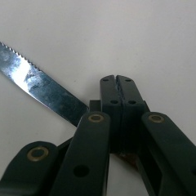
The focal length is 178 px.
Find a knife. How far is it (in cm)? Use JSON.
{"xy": [21, 75], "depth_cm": 10.5}
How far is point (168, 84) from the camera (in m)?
0.114
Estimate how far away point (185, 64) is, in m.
0.116
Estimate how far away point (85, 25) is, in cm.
11.1
